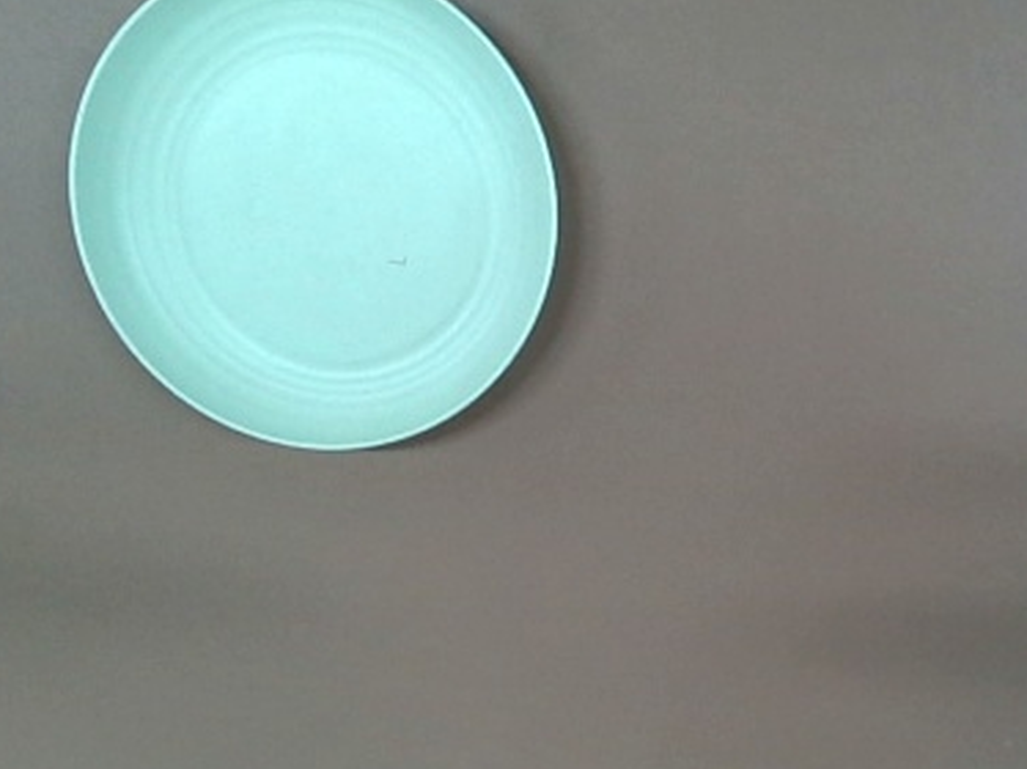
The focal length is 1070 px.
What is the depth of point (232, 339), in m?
0.527
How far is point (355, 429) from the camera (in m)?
0.530
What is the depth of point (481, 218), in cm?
51.3
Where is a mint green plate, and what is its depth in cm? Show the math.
Position in the image: (317, 193)
Edges: (131, 17), (494, 380)
Span in the image = √((494 - 131)² + (380 - 17)²) = 513 px
Actual span ≈ 22.7 cm
Distance from the camera = focal length × actual span / span in the image = 1070 × 22.7 / 513 = 47.3 cm
